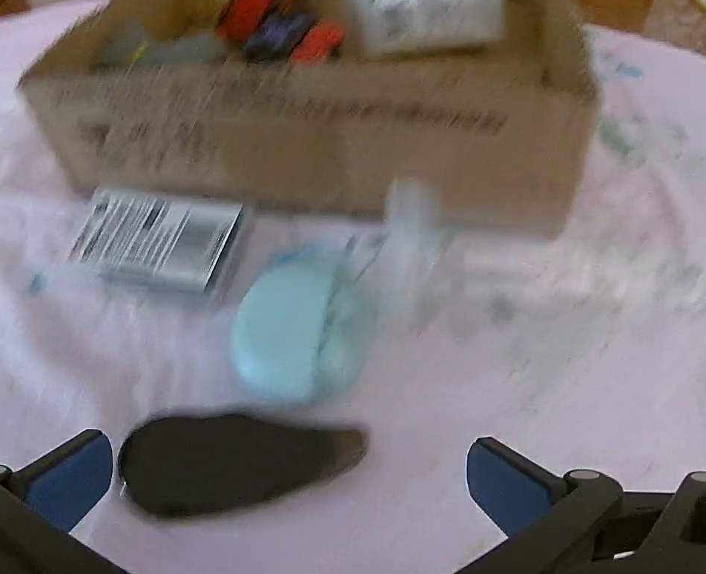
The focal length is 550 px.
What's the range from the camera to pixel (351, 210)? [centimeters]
24.5 centimeters.

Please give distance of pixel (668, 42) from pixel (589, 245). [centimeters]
27.6 centimeters.

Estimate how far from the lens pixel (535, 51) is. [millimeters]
317 millimeters.

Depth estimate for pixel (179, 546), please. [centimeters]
16.7 centimeters.

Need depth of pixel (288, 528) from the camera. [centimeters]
17.2 centimeters.

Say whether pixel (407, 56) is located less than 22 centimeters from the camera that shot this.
No.

